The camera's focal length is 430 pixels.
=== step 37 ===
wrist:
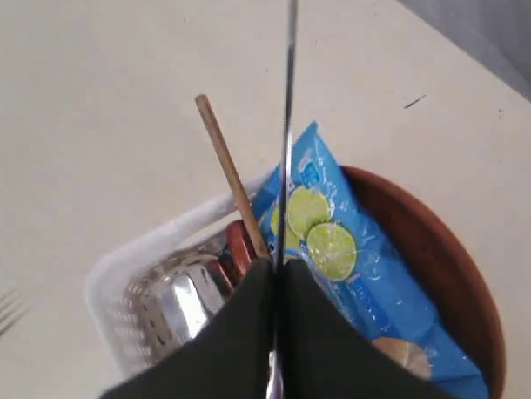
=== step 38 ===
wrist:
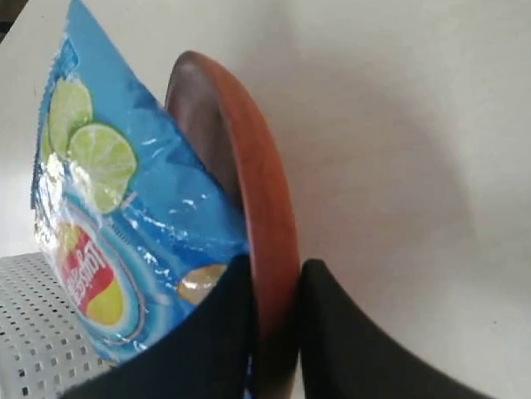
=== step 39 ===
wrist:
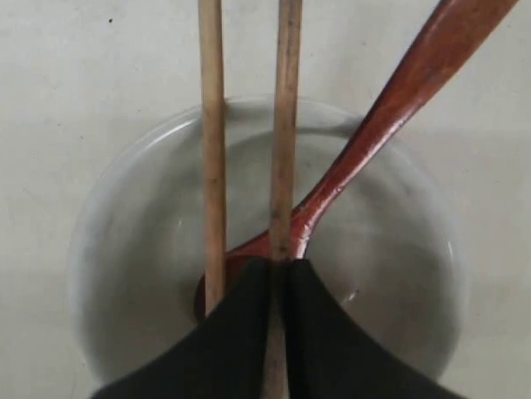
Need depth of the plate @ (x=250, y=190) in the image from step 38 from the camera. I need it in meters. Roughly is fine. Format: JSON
{"estimate_m": 0.10}
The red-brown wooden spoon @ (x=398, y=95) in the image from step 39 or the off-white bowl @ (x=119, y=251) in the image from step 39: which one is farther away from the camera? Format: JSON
{"estimate": "off-white bowl"}
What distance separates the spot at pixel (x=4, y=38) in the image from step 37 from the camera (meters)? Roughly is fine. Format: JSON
{"estimate_m": 0.36}
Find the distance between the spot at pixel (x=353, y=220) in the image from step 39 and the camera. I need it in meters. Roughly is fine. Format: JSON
{"estimate_m": 0.18}
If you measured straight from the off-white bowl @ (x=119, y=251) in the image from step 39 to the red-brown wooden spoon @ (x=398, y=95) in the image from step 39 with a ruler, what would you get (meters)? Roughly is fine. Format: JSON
{"estimate_m": 0.10}
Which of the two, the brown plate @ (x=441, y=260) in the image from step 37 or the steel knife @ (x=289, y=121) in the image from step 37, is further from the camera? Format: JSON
{"estimate": "steel knife"}
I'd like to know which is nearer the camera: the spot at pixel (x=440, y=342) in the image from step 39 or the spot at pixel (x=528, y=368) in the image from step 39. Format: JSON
{"estimate": "spot at pixel (x=440, y=342) in the image from step 39"}
